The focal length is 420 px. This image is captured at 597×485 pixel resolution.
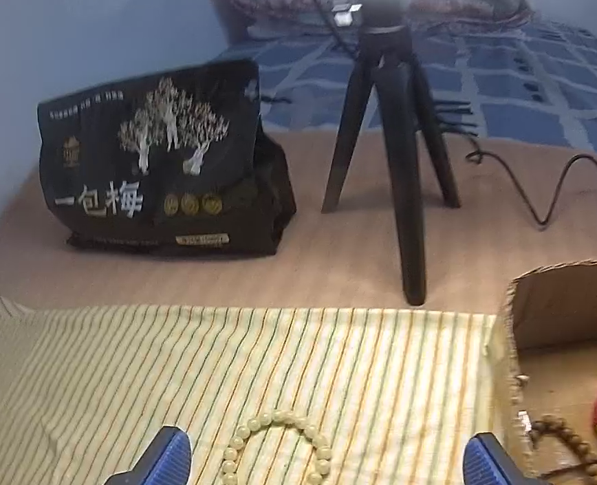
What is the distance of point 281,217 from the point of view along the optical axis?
34.5cm

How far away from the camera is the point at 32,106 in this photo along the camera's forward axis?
1.786ft

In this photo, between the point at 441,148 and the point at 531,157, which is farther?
the point at 531,157

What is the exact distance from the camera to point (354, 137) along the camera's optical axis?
12.11 inches

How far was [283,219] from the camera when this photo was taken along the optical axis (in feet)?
1.144

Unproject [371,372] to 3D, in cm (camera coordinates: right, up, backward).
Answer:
(4.2, -7.4, -23.4)

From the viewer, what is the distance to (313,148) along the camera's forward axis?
0.461 meters

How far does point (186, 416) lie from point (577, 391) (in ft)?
0.756

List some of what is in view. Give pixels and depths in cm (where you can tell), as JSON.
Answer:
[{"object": "pale bead bracelet", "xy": [276, 461]}, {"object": "black printed bag", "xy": [164, 170], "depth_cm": 32.0}, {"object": "ring-light tripod", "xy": [398, 136]}, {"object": "striped yellow cloth", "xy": [113, 377], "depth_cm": 26.3}]

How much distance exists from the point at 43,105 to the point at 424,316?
378mm

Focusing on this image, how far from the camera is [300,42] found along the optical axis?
916 mm

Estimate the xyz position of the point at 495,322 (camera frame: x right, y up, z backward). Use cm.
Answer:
(10.1, -3.9, -19.7)

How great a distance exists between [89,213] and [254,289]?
17.4 centimetres

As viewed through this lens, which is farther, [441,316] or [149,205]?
[149,205]

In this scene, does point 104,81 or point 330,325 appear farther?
point 104,81

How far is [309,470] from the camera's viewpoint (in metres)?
0.195

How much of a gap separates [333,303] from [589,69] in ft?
2.685

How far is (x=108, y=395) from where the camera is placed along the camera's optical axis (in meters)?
0.252
